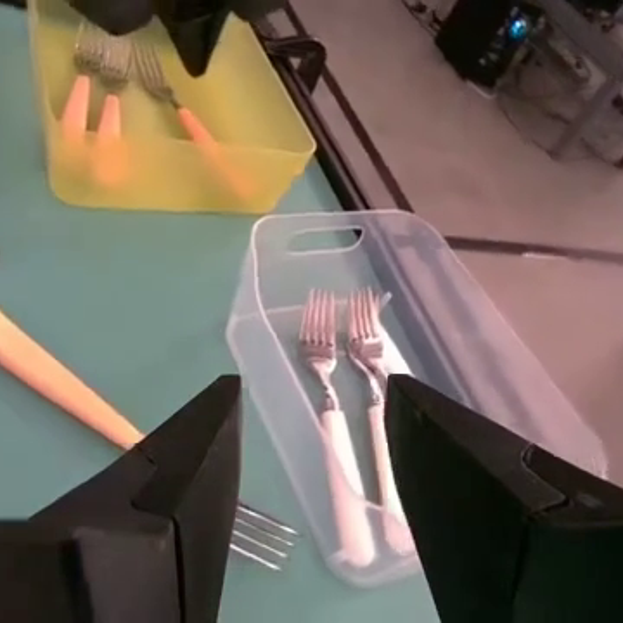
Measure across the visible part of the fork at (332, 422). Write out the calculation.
Real size ~ 17.5 cm
Opposite edges: (311, 289), (356, 566)
Size in the image = sqrt((356 - 311)**2 + (566 - 289)**2) = 281 px
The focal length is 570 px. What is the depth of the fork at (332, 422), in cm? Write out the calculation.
Distance from the camera = focal length * real size / size in the image = 570 * 17.5 / 281 = 35.5 cm
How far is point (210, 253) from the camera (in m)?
0.398
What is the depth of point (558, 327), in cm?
202.8
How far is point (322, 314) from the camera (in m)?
0.379
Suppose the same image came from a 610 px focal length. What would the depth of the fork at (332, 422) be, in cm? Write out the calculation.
Distance from the camera = focal length * real size / size in the image = 610 * 17.5 / 281 = 38.0 cm
